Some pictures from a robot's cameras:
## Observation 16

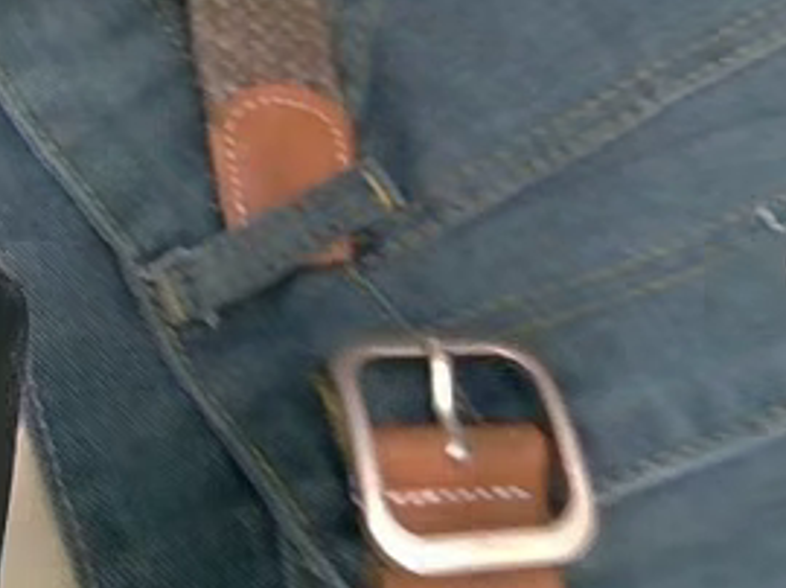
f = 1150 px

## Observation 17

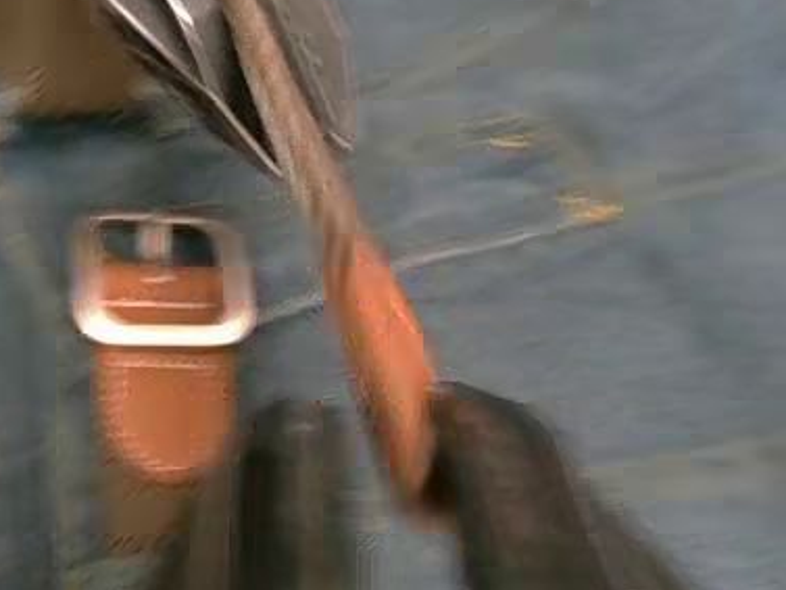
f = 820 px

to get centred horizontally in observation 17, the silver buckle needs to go right.
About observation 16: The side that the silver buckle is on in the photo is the right.
